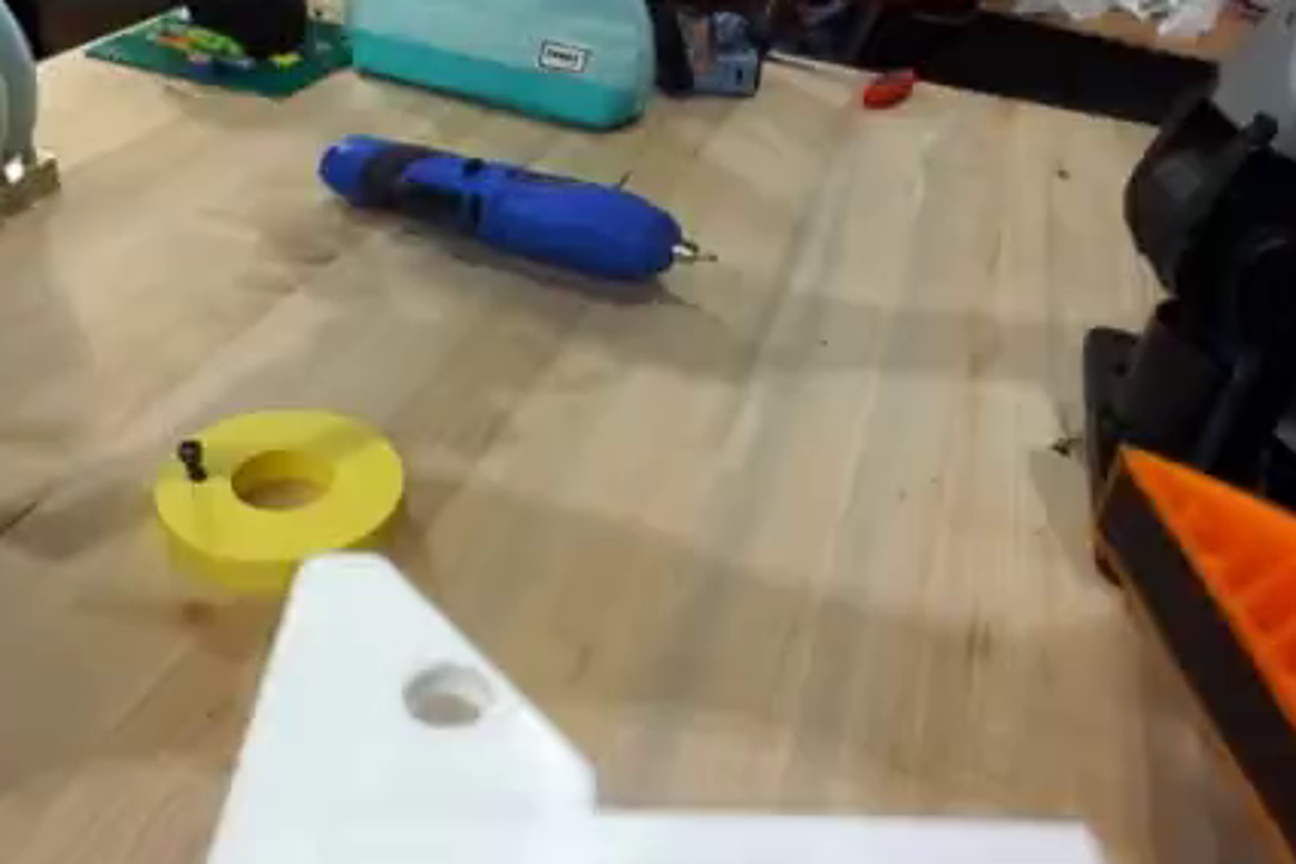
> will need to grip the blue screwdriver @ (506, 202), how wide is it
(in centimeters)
4.7 cm.
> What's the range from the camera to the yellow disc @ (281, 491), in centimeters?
42.5 cm.
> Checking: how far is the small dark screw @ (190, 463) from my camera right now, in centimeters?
40.1 cm.
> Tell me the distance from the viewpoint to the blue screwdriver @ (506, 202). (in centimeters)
58.0 cm.
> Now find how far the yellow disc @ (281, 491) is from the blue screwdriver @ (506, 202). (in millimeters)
223 mm.
